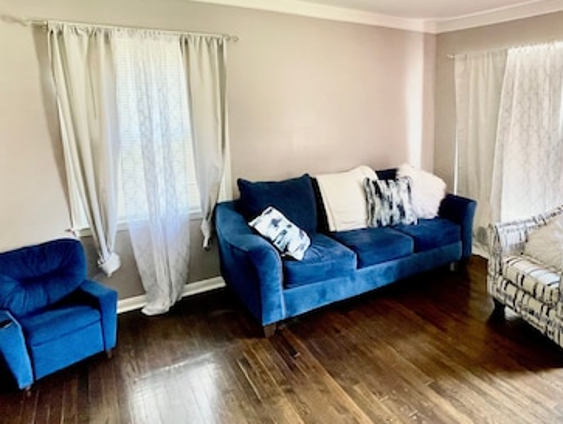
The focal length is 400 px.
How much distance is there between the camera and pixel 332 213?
3419mm

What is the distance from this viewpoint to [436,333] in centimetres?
269

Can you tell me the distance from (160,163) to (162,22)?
41.1 inches

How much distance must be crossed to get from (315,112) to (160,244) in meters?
1.71

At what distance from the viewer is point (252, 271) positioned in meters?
2.75

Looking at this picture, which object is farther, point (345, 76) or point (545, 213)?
point (345, 76)

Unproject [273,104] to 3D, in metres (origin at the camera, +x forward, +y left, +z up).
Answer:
(3.48, 0.04, 0.96)

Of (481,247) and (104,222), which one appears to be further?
(481,247)

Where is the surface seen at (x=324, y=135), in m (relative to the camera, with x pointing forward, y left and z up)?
(3.75, -0.45, 0.75)

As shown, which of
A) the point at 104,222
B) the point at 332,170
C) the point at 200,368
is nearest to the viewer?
the point at 200,368

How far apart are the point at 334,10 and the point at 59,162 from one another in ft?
8.19

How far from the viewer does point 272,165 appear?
142 inches

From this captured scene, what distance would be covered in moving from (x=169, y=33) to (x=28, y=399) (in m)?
2.37

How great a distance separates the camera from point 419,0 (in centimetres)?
309

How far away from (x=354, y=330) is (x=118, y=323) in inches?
67.3

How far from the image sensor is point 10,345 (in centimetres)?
244

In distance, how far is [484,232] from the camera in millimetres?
3793

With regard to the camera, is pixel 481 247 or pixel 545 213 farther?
pixel 481 247

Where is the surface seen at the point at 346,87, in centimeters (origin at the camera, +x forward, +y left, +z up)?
(372, -66, 123)

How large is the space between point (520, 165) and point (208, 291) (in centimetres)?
296

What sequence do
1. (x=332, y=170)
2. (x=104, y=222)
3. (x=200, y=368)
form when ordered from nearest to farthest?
1. (x=200, y=368)
2. (x=104, y=222)
3. (x=332, y=170)

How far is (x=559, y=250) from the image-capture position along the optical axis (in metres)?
2.35

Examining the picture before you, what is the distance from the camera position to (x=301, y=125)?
3.63m
